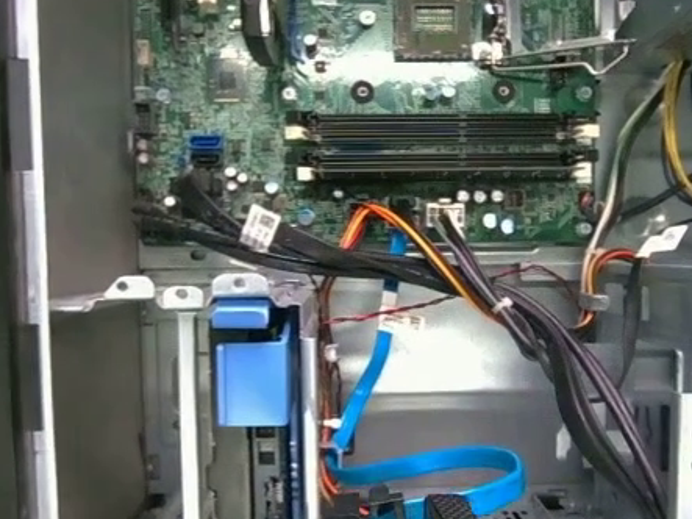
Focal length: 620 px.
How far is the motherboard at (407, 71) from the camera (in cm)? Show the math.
Physical span ≈ 24.2 cm
Opposite edges: (137, 70), (591, 73)
Span in pixels = √((591 − 137)² + (73 − 70)²) = 454 px
Depth = focal length × physical span / span in pixels = 620 × 24.2 / 454 = 33.0 cm
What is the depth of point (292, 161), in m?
0.315
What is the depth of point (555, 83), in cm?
32.9
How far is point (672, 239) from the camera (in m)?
0.258
